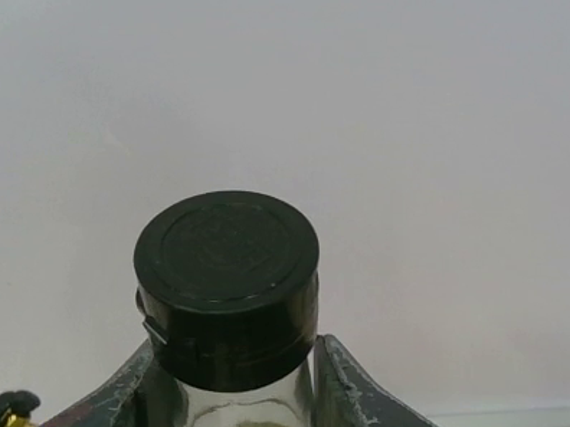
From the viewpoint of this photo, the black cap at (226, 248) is 10.3 centimeters away.
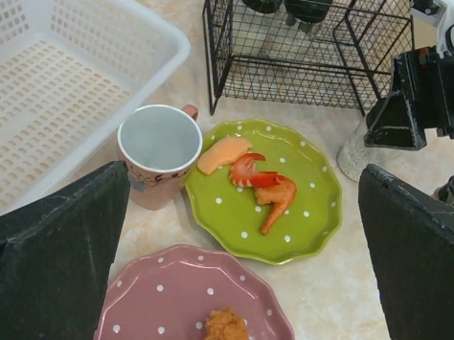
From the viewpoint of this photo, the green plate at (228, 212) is 47.4 centimeters away.
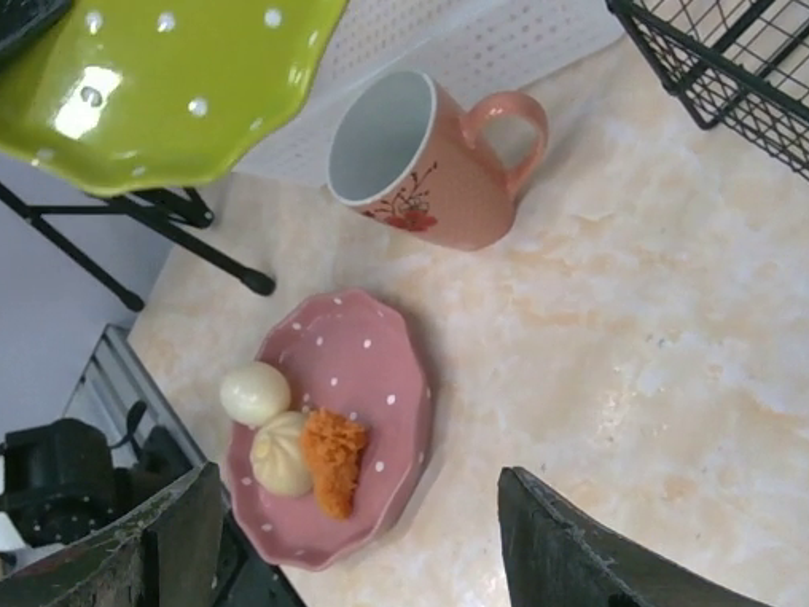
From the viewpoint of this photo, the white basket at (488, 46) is 37.8 centimeters away.
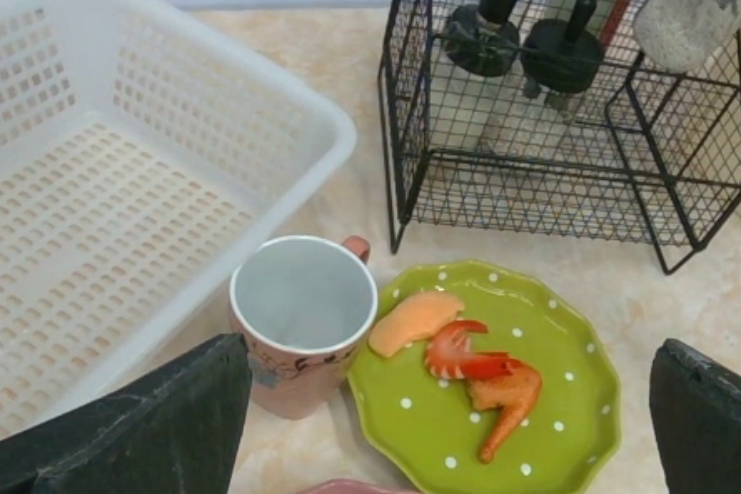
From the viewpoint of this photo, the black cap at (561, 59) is 53.2 centimeters away.
